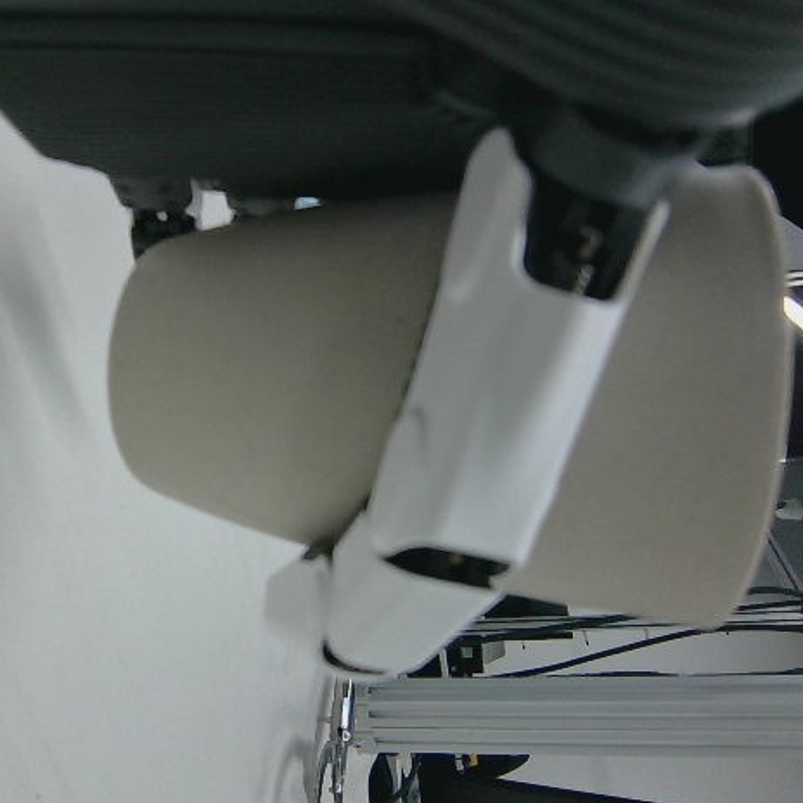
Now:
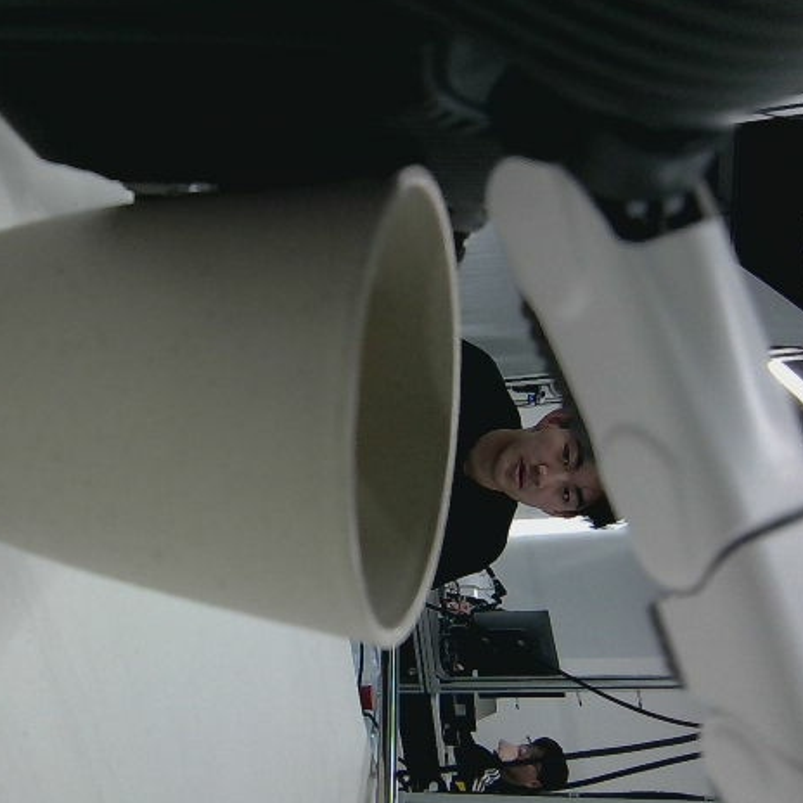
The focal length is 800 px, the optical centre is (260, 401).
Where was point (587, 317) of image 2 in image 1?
moved
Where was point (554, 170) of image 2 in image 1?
moved
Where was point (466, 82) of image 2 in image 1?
on the gripper
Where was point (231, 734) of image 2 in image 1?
[117, 540]
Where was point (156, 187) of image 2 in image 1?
moved
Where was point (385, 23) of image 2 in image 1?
on the gripper
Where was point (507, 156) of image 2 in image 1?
on the gripper
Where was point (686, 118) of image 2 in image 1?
on the gripper
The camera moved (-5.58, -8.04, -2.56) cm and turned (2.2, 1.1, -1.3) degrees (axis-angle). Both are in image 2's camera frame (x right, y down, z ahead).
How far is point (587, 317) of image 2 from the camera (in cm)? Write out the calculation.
Match in image 1: it moved, so can't triangulate
Depth ≈ 9.8 cm
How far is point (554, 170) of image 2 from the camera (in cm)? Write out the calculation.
Match in image 1: it moved, so can't triangulate
Depth ≈ 8.6 cm
